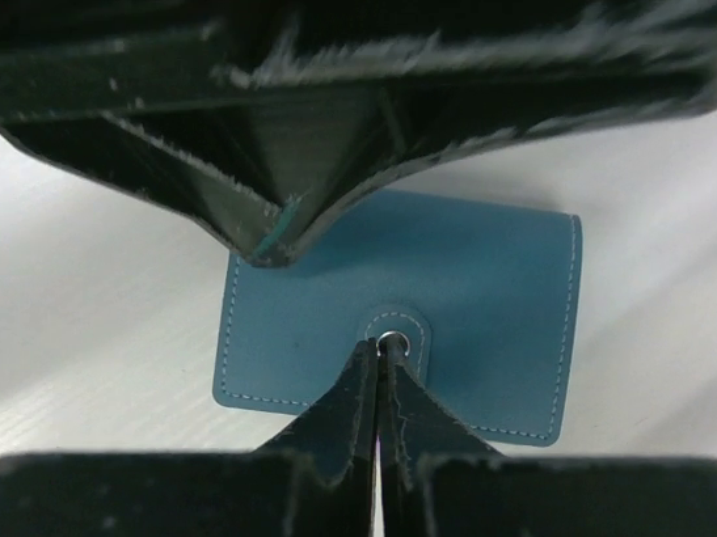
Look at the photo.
> Give the depth of the point at (518, 448) relative to the camera. Tell me briefly.
Roughly 6.9 inches from the viewpoint.
> Estimate depth: the point at (337, 301). Tell me briefly.
6.5 inches or so.
> Which of these is closer to the viewer: the point at (74, 168) or the point at (555, 218)? Answer in a sentence.
The point at (74, 168) sits closer.
> Let me know the depth of the point at (270, 514). Answer in a sentence.
It's 1.3 inches away.
